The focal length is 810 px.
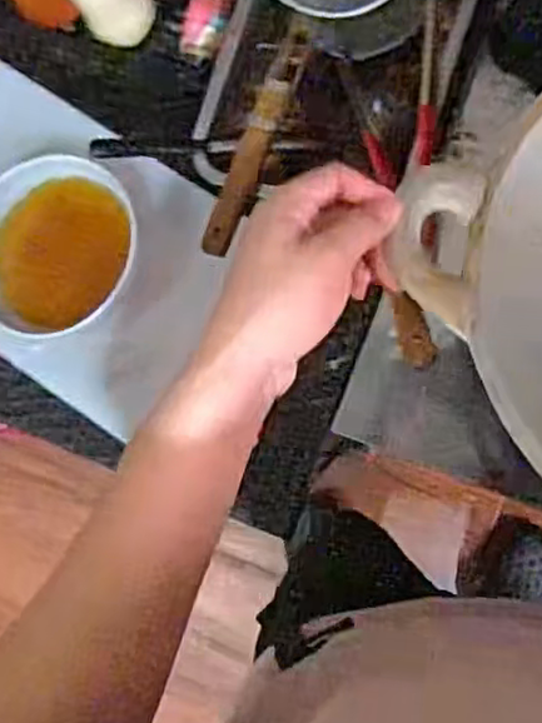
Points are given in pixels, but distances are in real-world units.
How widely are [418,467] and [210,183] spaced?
2.559 feet

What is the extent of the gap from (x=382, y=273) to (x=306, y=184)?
0.210 feet

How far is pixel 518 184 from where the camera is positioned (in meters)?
0.50

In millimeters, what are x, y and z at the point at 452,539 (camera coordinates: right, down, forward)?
(318, 313, 1381)

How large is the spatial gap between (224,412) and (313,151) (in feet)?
1.39

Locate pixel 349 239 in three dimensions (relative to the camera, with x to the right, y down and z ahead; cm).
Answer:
(4.2, -6.3, 42.5)

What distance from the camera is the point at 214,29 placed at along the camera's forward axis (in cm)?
79.1

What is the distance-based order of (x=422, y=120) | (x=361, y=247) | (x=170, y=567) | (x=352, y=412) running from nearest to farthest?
(x=170, y=567)
(x=361, y=247)
(x=422, y=120)
(x=352, y=412)

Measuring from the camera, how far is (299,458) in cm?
76.7

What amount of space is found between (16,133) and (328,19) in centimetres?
34.3

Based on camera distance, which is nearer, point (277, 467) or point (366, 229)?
point (366, 229)

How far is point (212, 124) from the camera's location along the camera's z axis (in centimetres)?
77.0

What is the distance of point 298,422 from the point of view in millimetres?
761

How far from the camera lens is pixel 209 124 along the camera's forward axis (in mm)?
771

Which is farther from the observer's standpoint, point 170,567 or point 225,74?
point 225,74

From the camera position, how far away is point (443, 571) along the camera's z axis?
4.553 feet

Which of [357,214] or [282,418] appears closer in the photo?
[357,214]

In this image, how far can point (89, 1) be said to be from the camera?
0.81 metres

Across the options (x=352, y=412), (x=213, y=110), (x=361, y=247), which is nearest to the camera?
(x=361, y=247)

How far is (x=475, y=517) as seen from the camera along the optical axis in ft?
4.49

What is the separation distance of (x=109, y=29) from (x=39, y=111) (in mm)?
117

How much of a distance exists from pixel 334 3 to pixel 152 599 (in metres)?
0.62

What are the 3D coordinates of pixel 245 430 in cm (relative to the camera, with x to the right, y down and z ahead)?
(-1.2, 3.5, 40.3)
